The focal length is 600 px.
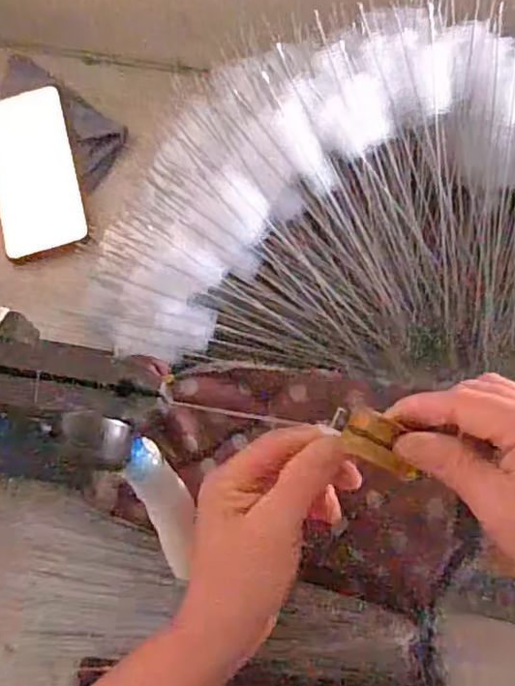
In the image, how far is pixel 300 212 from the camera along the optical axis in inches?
15.78

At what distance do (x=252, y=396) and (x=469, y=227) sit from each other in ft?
0.658

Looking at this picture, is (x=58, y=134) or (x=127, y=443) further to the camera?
(x=58, y=134)

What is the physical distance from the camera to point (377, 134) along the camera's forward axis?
0.379 m

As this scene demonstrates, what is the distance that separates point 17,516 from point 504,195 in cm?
42.9

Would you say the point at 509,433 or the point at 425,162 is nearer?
the point at 509,433

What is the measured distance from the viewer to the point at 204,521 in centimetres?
31.5

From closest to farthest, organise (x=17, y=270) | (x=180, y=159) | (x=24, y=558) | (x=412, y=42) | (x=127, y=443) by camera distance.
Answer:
1. (x=127, y=443)
2. (x=412, y=42)
3. (x=180, y=159)
4. (x=24, y=558)
5. (x=17, y=270)

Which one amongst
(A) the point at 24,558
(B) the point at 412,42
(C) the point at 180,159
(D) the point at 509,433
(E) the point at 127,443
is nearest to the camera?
(D) the point at 509,433

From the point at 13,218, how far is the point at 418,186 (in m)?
0.350

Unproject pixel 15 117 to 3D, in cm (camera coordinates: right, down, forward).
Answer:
(-22.3, -20.8, 56.2)

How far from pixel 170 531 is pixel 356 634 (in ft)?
0.474

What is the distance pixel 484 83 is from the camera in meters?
0.393

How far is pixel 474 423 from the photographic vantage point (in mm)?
276

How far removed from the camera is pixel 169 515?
0.358 m

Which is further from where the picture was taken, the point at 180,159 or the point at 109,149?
the point at 109,149

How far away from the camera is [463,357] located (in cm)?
46.6

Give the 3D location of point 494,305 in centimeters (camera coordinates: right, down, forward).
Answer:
(18.2, -2.9, 45.8)

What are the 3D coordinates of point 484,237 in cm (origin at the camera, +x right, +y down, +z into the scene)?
(16.7, -7.8, 43.9)

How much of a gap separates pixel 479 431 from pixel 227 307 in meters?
0.199

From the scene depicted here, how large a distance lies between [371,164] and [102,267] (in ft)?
0.708

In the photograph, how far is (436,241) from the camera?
1.434 feet

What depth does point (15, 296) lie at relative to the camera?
0.515 metres
